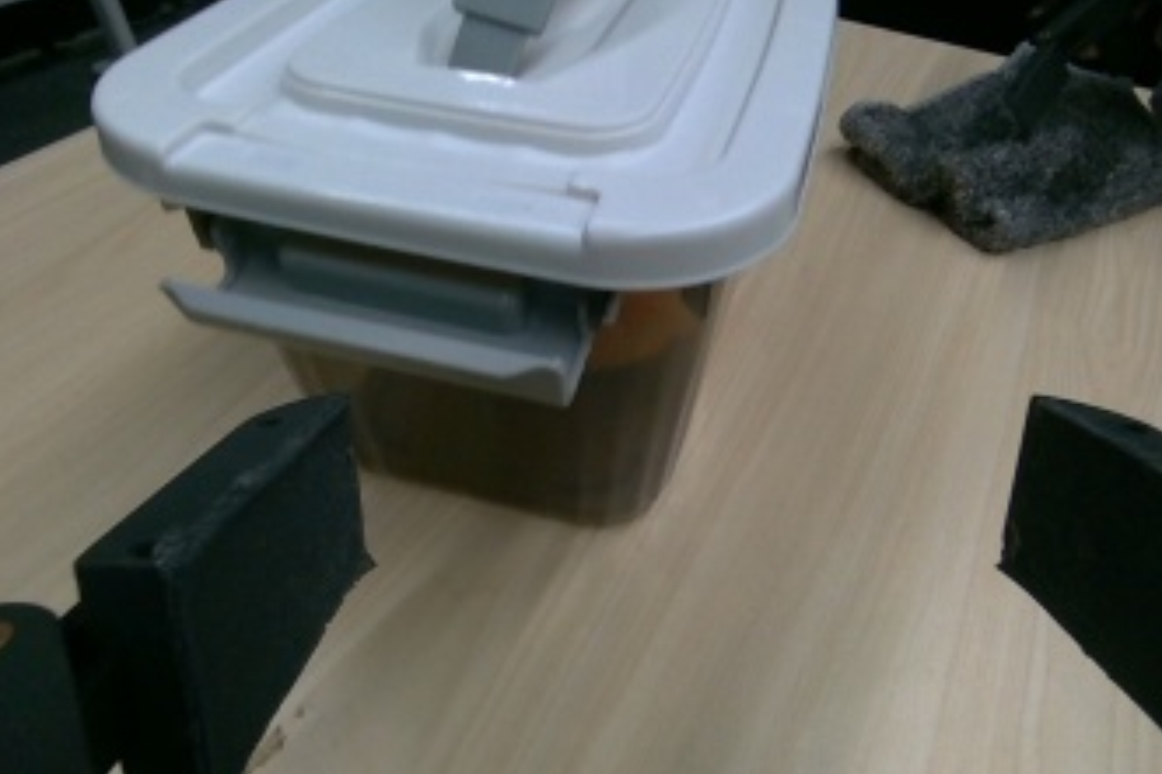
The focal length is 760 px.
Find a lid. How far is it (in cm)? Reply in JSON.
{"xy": [596, 166], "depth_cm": 17.1}
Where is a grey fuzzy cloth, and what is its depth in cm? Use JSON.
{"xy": [1020, 190], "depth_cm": 38.6}
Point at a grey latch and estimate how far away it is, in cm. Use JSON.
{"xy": [505, 1], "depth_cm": 18.9}
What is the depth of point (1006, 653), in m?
0.23
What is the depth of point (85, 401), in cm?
28.3
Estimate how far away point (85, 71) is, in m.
1.95
